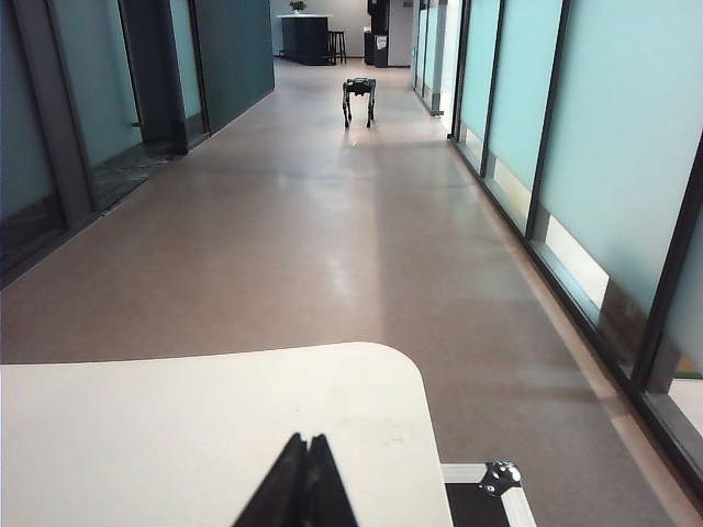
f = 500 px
Which has more distance from the camera: the surface at x=493, y=121 or the surface at x=548, y=201?
Answer: the surface at x=493, y=121
Let me check the distance from the surface at x=493, y=121 to the surface at x=553, y=228. (Unit: feet) Roughly is fine.
Answer: approximately 2 feet
How long would a straight line from the surface at x=441, y=138 to the surface at x=21, y=253 be? (Unit: feet) Roughly is fine.
Answer: approximately 9 feet
is the surface at x=21, y=253 nearer to camera compared to the surface at x=370, y=316
Answer: no
